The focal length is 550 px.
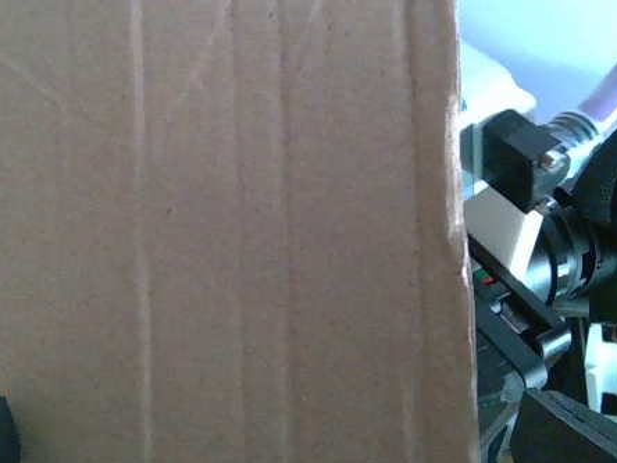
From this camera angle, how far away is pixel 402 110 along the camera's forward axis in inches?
3.31

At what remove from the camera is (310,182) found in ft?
0.285

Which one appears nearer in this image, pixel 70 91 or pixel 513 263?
pixel 70 91

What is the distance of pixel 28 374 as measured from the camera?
96 millimetres

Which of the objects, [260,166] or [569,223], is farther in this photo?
[569,223]

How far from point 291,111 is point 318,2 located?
1.8 cm

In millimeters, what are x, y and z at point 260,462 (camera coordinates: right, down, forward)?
(-8, 38, 89)

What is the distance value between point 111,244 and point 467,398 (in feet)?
0.207

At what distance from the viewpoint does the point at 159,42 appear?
0.092m

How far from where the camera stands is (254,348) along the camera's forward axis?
88 millimetres

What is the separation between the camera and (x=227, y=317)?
89 mm

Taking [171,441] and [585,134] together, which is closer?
[171,441]

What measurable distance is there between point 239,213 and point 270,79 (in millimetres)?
22

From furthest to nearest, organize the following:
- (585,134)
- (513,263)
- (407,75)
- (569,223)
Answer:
(569,223)
(513,263)
(585,134)
(407,75)

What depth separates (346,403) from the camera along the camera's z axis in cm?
8.6

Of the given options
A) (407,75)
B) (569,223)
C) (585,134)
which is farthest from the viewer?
(569,223)

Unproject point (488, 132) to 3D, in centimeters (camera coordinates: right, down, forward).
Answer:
(4.1, -2.3, 12.9)

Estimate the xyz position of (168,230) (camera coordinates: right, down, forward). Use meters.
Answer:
(-0.024, 0.000, 0.091)

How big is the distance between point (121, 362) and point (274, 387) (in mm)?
28

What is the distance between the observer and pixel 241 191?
0.089 m

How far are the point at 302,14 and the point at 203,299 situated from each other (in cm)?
4.9

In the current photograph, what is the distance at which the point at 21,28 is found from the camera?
0.098 metres
